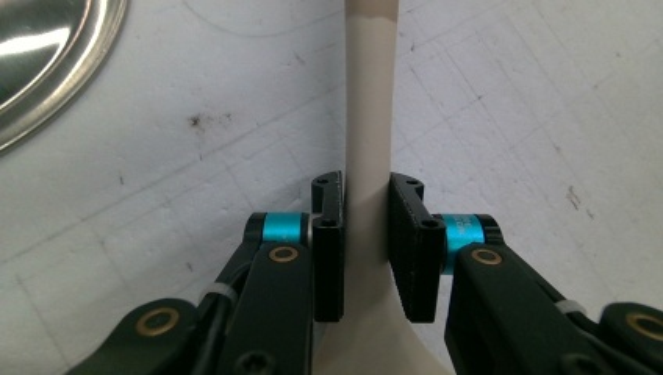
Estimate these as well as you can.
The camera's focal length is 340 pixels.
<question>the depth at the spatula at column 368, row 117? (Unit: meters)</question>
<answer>0.088 meters</answer>
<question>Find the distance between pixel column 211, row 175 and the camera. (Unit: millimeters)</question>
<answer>104 millimeters</answer>
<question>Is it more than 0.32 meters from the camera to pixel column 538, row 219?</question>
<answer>No</answer>
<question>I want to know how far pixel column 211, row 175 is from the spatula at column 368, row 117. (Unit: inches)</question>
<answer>2.0 inches</answer>
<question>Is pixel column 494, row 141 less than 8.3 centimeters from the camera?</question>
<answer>No</answer>
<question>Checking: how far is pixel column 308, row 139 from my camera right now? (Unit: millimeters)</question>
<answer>114 millimeters</answer>
